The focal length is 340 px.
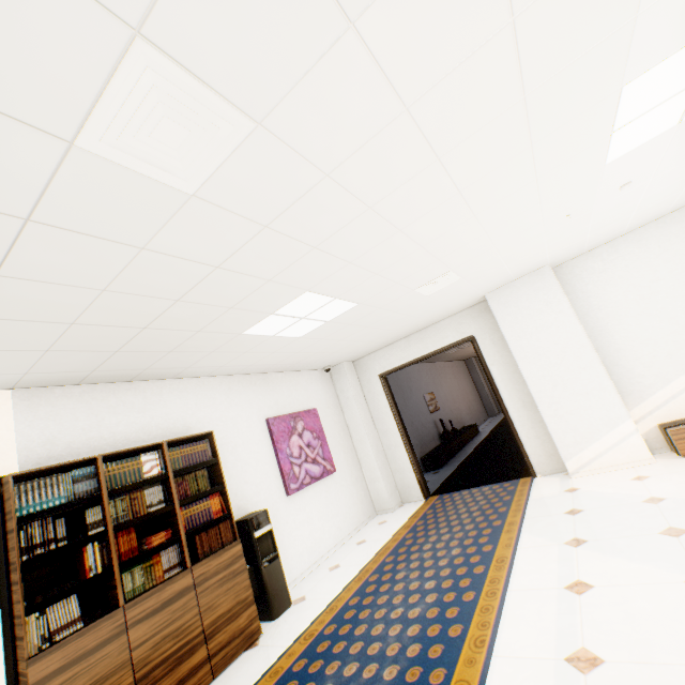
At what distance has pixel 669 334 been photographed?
473 centimetres

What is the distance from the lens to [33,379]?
3.07 m

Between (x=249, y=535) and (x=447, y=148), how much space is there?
14.2 ft

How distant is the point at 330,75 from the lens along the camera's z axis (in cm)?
137

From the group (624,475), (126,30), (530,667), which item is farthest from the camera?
(624,475)

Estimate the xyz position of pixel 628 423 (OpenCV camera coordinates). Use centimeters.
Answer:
(387, 109, 463)

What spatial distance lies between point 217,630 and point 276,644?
58 centimetres

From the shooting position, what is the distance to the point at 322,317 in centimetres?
407

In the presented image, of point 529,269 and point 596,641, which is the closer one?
point 596,641

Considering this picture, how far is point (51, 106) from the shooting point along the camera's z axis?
115cm

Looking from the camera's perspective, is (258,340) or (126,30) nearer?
(126,30)

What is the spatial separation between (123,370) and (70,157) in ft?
9.06

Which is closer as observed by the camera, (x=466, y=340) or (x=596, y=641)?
(x=596, y=641)

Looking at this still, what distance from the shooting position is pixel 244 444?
4.86 meters

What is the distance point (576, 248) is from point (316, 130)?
480 centimetres

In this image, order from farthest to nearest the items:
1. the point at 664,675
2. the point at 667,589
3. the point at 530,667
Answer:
the point at 667,589 → the point at 530,667 → the point at 664,675

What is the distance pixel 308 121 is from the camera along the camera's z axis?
153cm

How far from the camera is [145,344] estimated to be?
315 cm

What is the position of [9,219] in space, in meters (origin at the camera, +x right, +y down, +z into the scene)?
(-1.46, -0.54, 1.50)

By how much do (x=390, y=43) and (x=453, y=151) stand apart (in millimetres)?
860

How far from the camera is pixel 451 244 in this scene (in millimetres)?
3311

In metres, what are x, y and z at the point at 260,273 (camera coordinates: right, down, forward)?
(-0.63, -0.53, 2.64)

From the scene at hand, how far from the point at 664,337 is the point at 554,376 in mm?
1464
